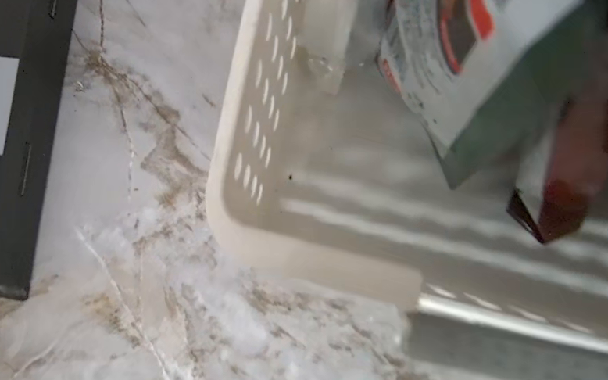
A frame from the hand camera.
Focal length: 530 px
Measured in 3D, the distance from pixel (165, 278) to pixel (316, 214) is 7.5 cm.
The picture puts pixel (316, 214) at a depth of 23.9 cm.
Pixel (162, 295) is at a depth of 23.4 cm.
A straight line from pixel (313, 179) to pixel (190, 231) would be 6.0 cm long.
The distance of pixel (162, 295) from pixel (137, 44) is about 11.5 cm.
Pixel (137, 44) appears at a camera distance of 25.4 cm.
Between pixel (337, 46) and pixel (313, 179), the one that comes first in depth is pixel (337, 46).
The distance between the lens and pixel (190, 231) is 23.9 cm.
